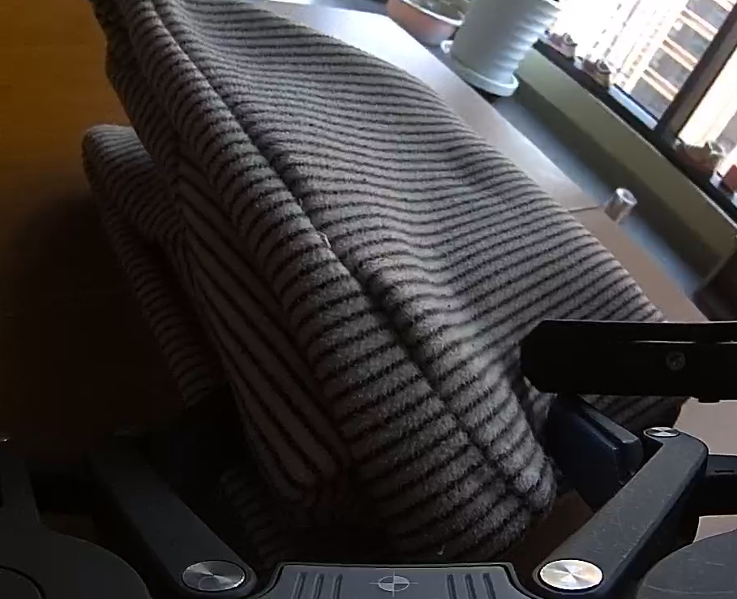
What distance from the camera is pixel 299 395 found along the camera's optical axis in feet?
0.361

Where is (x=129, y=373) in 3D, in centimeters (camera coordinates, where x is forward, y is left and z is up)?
(16.6, 6.9, -2.2)

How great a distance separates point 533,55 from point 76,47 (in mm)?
2085

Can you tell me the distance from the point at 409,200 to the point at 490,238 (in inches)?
1.03

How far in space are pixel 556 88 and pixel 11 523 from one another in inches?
87.83

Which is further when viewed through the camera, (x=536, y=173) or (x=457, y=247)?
(x=536, y=173)

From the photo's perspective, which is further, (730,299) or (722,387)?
(730,299)

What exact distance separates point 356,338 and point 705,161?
2.020m

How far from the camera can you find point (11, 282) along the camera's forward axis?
0.168m

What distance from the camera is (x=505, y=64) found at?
1.901m

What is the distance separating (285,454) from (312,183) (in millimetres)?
53

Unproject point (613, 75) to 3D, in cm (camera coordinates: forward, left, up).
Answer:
(195.4, -88.1, 79.5)

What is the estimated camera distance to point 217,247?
120 mm

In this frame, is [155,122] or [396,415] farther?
[155,122]

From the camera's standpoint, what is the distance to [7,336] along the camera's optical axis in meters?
0.156

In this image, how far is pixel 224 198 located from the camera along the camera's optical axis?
117mm

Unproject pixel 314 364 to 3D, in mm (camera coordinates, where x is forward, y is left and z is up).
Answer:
(108, 10, -12)

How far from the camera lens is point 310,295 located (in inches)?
4.35

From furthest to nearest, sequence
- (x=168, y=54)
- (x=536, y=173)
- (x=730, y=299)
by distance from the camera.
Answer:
(x=730, y=299), (x=536, y=173), (x=168, y=54)

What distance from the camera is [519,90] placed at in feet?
6.849

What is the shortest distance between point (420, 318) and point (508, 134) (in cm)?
33.5

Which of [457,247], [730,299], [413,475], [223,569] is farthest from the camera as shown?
[730,299]

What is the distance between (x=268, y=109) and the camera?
130 mm
